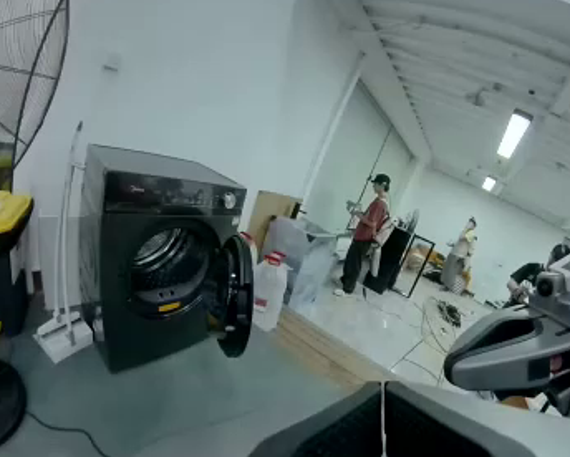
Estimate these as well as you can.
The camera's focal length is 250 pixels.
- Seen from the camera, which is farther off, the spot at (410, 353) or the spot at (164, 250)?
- the spot at (410, 353)
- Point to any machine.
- (151, 274)
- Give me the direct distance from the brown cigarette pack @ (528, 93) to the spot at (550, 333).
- not visible
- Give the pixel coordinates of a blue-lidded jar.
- blue-lidded jar not visible
